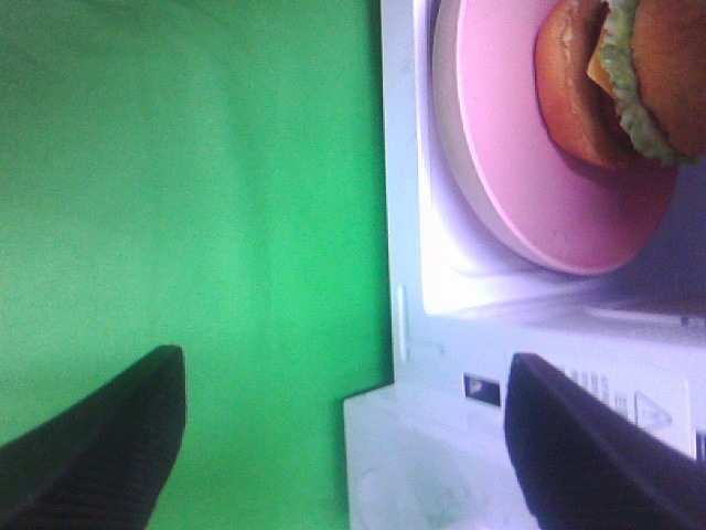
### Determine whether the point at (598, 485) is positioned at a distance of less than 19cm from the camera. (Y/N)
Y

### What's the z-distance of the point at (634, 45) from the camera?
0.264m

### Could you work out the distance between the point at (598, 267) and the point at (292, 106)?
0.187m

